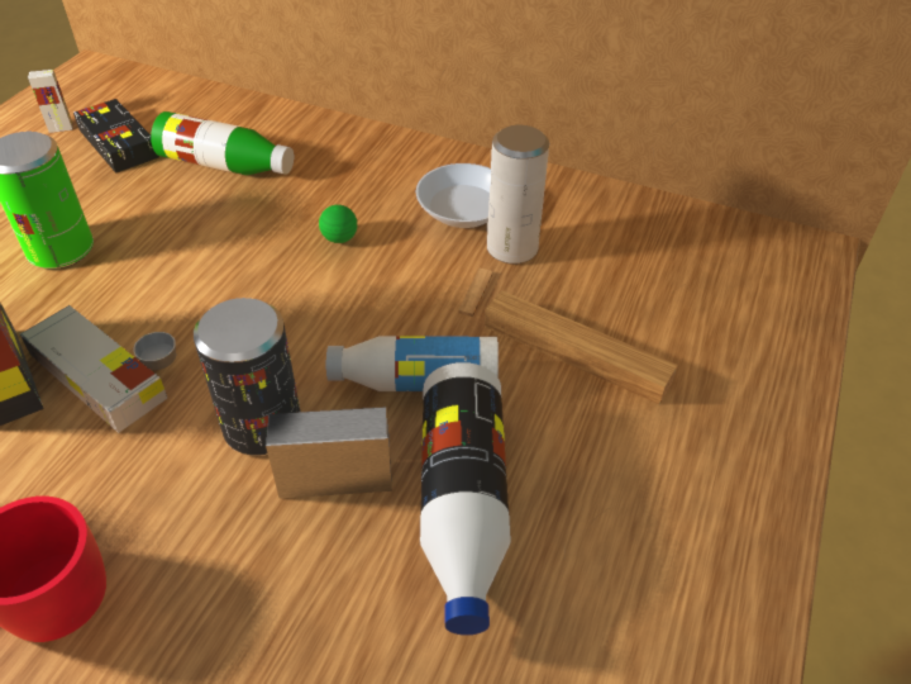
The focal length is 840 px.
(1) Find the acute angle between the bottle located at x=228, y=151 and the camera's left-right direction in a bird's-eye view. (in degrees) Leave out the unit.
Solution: 19
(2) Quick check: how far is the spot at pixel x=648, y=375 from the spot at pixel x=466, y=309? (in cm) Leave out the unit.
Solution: 18.6
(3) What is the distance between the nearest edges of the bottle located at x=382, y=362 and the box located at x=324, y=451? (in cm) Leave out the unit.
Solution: 6.2
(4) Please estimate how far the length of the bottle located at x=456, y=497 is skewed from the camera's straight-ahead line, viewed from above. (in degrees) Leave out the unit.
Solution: 1
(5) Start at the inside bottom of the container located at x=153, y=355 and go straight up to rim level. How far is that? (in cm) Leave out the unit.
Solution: 1.2
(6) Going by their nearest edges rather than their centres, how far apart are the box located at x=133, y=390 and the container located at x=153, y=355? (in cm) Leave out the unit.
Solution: 0.6
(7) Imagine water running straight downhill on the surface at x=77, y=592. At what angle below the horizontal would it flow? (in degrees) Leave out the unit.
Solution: 88
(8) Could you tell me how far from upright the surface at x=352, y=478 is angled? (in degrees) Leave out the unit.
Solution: 0
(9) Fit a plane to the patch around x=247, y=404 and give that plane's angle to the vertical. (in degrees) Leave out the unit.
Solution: 0
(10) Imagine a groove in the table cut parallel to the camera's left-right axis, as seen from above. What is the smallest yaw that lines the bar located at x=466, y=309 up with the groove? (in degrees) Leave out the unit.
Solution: 71
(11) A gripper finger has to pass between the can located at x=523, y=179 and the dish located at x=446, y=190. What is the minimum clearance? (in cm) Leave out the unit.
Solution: 0.7
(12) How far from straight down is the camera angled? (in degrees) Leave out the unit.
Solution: 44
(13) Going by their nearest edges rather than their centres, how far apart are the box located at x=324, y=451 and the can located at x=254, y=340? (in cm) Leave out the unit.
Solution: 1.4
